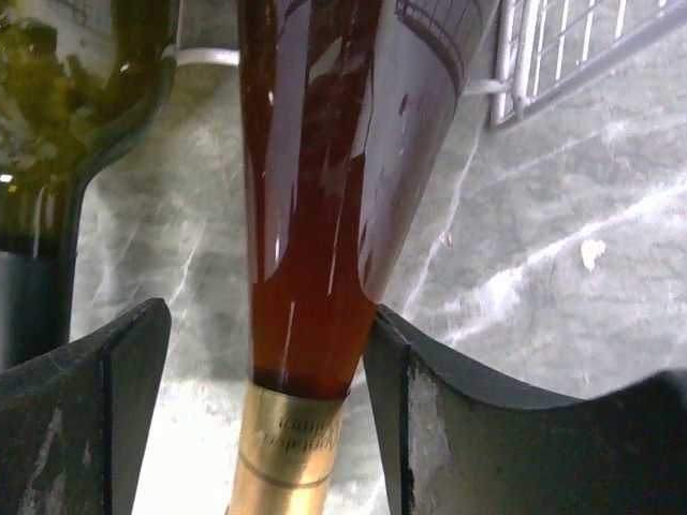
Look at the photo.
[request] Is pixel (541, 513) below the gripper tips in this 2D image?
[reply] Yes.
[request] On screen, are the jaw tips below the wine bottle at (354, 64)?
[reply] Yes.
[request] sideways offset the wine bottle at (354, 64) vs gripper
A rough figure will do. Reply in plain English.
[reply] 2 cm right.
